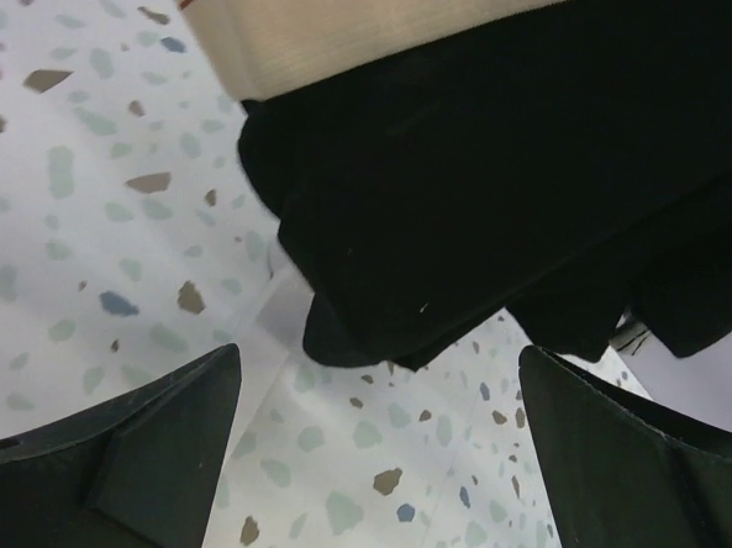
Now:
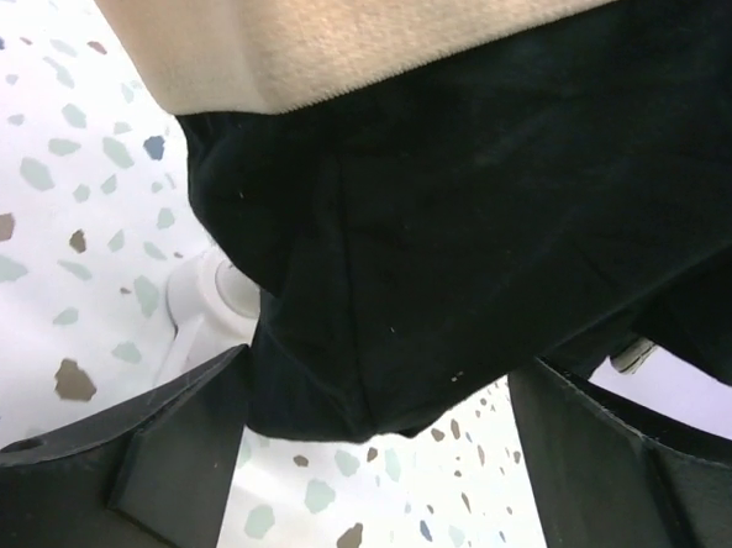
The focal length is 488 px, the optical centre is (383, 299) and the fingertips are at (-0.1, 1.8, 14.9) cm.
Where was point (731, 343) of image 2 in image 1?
[681, 320]
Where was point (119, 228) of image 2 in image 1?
[242, 192]
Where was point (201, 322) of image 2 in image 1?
[289, 271]
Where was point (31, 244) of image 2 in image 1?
[178, 196]
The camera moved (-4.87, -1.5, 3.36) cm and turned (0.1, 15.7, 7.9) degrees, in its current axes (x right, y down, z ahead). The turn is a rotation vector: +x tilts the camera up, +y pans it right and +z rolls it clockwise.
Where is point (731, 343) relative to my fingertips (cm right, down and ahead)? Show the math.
Same point in image 1: (681, 320)
Lens distortion: small
Corrected for the turn = (681, 320) rotated by (-0.1, -15.7, -7.9) degrees = (521, 291)
Parallax in x = 521 − 731 = -210 px
Pixels from centre = 521 − 383 = 138 px
Depth = (focal length × move right − pixels from centre × move ahead) / parallax = (488 × (-4.87) − 138 × 3.36) / (-210) = (-2376.56 − 463.68) / (-210) = -2840.24 / (-210) = 13.5 cm
Right of the camera ≈ 9.8 cm
Down from the camera ≈ 1.2 cm
Offset = (right, down, depth) − fingertips = (9.8, 1.2, 13.5) − (-0.1, 1.8, 14.9) = (9.9, -0.6, -1.4) cm
If I closed now, would that point be between the fingertips? no
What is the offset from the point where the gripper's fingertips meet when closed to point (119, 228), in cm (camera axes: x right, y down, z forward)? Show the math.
Same point in image 1: (242, 192)
Lens distortion: small
Corrected for the turn = (242, 192) rotated by (-0.1, -15.7, -7.9) degrees = (65, 212)
Parallax in x = 65 − 119 = -54 px
Pixels from centre = 65 − 383 = -318 px
Depth = (focal length × move right − pixels from centre × move ahead) / parallax = (488 × (-4.87) − (-318) × 3.36) / (-54) = (-2376.56 − (-1068.48)) / (-54) = -1308.08 / (-54) = 24.2 cm
Right of the camera ≈ -13.2 cm
Down from the camera ≈ -3.6 cm
Offset = (right, down, depth) − fingertips = (-13.2, -3.6, 24.2) − (-0.1, 1.8, 14.9) = (-13.1, -5.4, 9.3) cm
If I closed now, would that point be between the fingertips? no
